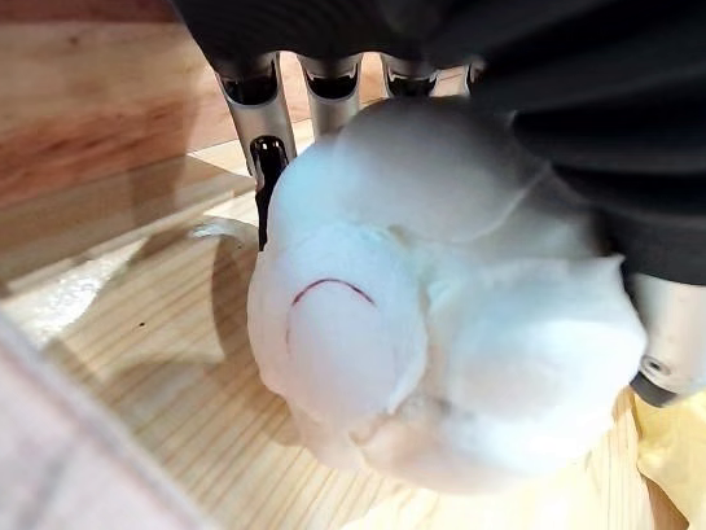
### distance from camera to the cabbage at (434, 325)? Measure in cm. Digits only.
6.6

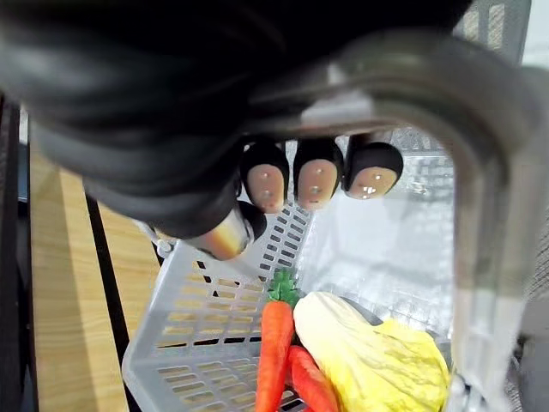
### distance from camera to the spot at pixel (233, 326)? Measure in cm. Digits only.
29.4

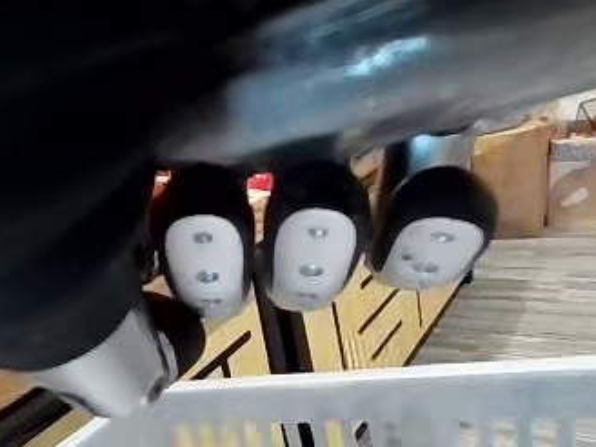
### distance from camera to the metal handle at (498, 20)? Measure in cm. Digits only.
6.5

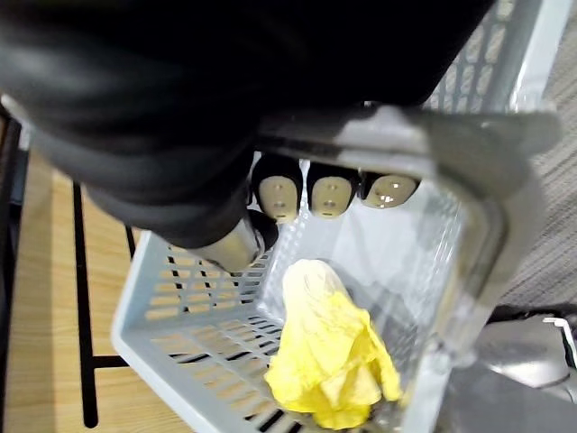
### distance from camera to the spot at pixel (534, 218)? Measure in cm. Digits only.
6.6

